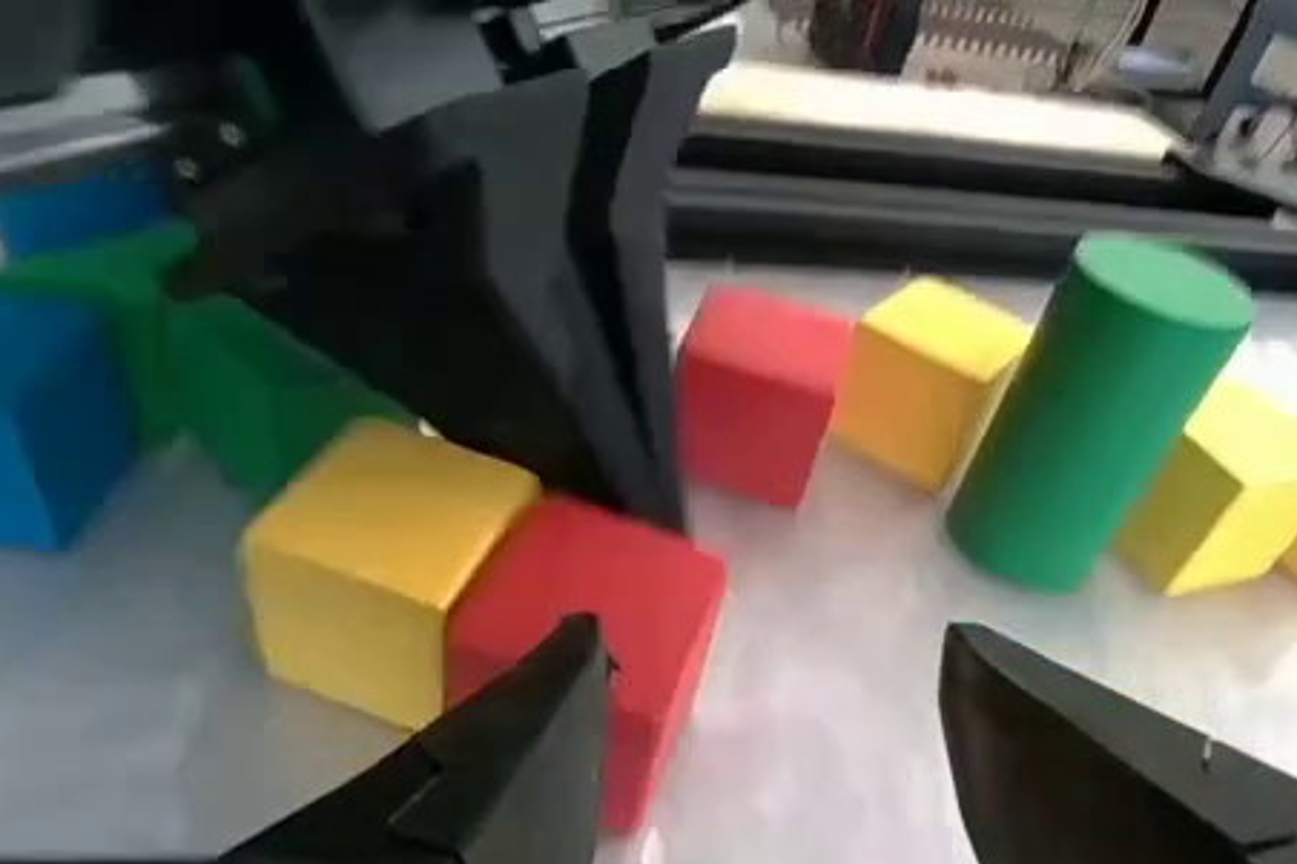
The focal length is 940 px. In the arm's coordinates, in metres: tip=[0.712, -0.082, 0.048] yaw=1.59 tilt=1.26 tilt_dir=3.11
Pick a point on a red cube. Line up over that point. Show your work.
Red cube: pixel (626, 578)
Spot straight below the gripper: (712, 837)
Offset right in the image ≈ -0.017 m
Offset up in the image ≈ 0.021 m
Image right, in the arm's axes = (cos(yaw), sin(yaw)) = (cos(1.59), sin(1.59)) = (-0.019, 1.000)
Image up, in the arm's axes = (-sin(yaw), cos(yaw)) = (-1.000, -0.019)
Move = offset right × image right + offset up × image up = -0.017 × (-0.019, 1.000) + 0.021 × (-1.000, -0.019) = (-0.021, -0.017) m
Target = tip + move = (0.712, -0.082) + (-0.021, -0.017) = (0.691, -0.099) m
Length of the move = √((-0.021)² + (-0.017)²) = 0.027 m
Lined up before the move (within 0.02 m)? 0.027 ≥ 0.02, so no
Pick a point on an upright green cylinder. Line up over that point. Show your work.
Upright green cylinder: pixel (1094, 403)
Spot straight below the gripper: (712, 837)
Offset right in the image ≈ 0.061 m
Offset up in the image ≈ 0.063 m
Image right, in the arm's axes = (cos(yaw), sin(yaw)) = (cos(1.59), sin(1.59)) = (-0.019, 1.000)
Image up, in the arm's axes = (-sin(yaw), cos(yaw)) = (-1.000, -0.019)
Move = offset right × image right + offset up × image up = 0.061 × (-0.019, 1.000) + 0.063 × (-1.000, -0.019) = (-0.064, 0.060) m
Target = tip + move = (0.712, -0.082) + (-0.064, 0.060) = (0.648, -0.022) m
Length of the move = √((-0.064)² + 0.060²) = 0.088 m
Lined up before the move (within 0.02 m)? 0.088 ≥ 0.02, so no
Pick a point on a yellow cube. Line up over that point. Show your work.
Yellow cube: pixel (380, 561)
Spot straight below the gripper: (712, 837)
Offset right in the image ≈ -0.049 m
Offset up in the image ≈ 0.017 m
Image right, in the arm's axes = (cos(yaw), sin(yaw)) = (cos(1.59), sin(1.59)) = (-0.019, 1.000)
Image up, in the arm's axes = (-sin(yaw), cos(yaw)) = (-1.000, -0.019)
Move = offset right × image right + offset up × image up = -0.049 × (-0.019, 1.000) + 0.017 × (-1.000, -0.019) = (-0.016, -0.049) m
Target = tip + move = (0.712, -0.082) + (-0.016, -0.049) = (0.696, -0.131) m
Length of the move = √((-0.016)² + (-0.049)²) = 0.052 m
Lined up before the move (within 0.02 m)? 0.052 ≥ 0.02, so no
